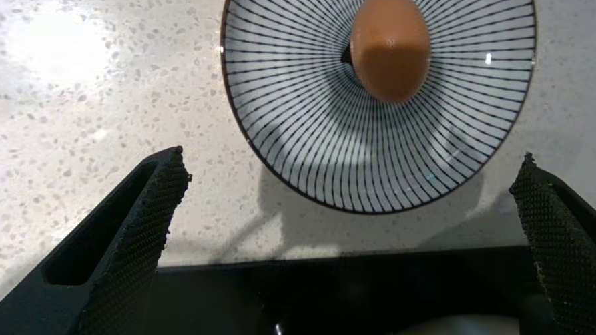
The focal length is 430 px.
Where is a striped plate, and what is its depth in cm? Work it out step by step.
Position in the image: (294, 124)
Edge pixels: (224, 82), (529, 82)
Size in pixels = 529 - 224 = 305 px
Real size ≈ 17.2 cm
Depth = focal length * real size / size in pixels = 430 * 17.2 / 305 = 24.2 cm
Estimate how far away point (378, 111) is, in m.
0.25
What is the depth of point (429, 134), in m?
0.26
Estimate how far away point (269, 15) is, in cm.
22.3
